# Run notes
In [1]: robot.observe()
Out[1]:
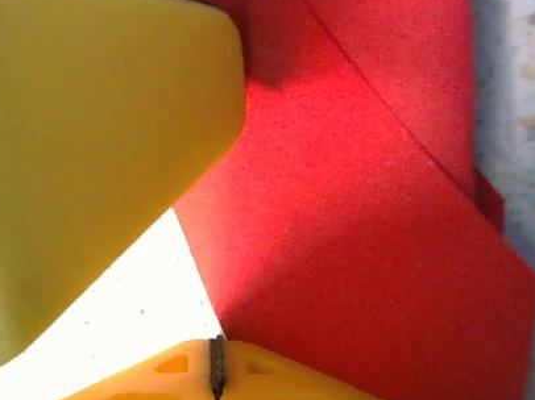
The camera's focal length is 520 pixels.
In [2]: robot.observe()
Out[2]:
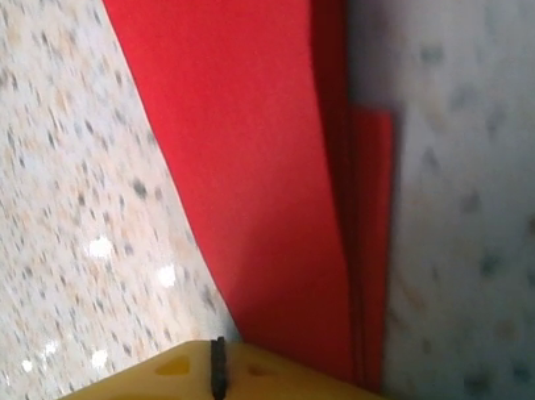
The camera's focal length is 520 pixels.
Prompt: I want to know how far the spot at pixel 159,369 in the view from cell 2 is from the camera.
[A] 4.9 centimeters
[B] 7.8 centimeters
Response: B

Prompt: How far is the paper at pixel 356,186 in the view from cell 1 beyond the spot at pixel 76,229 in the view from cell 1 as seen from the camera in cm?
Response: 2.3 centimeters

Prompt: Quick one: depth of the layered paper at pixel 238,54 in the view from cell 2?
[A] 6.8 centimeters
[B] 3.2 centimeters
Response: A

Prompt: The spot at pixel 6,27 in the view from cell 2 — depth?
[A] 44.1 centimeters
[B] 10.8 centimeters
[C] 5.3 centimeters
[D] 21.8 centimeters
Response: B

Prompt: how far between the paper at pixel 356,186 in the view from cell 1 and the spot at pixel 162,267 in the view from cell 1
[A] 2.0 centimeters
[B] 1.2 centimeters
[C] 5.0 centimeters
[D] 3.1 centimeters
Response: C

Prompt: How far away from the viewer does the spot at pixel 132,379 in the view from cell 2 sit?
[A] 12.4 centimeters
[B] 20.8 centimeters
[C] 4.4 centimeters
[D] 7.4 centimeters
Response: D

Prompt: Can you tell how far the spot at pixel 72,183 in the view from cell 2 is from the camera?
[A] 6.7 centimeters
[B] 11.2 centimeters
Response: B

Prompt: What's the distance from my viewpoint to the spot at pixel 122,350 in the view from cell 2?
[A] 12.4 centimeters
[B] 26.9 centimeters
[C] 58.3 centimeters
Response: A

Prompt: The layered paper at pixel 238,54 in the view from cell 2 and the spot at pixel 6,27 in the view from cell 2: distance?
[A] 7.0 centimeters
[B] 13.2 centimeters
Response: A

